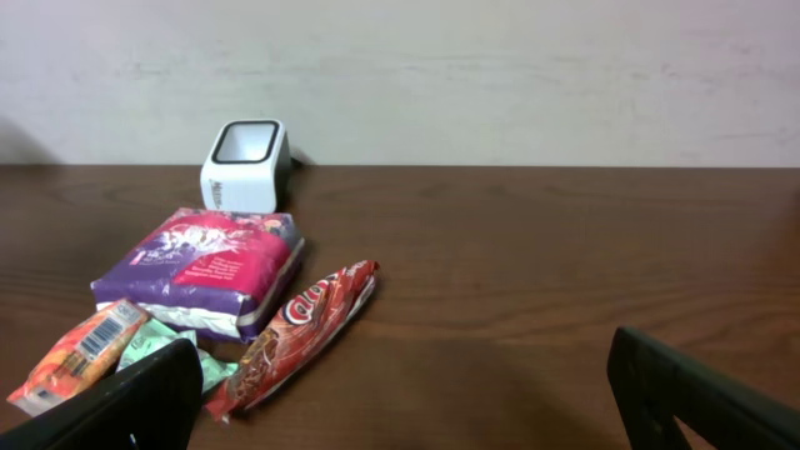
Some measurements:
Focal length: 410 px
**Were the wrist camera rolled upside down about its lens axis, would the snack wrapper at (76, 363) show up to the left or right of the red wrapper at (309, 319)?**
right

**Would the red wrapper at (309, 319) survive a crop that discards everything to the left of the gripper?**
no

**If the photo were mistakenly rotated 180 degrees and then flipped top-to-bottom, which side of centre would the snack wrapper at (76, 363) be on, right or left?**
right

**If the green packet at (154, 335) were knocked straight sideways toward the farther of the photo's left and right edges, which edge would it head for, right or left?**
right

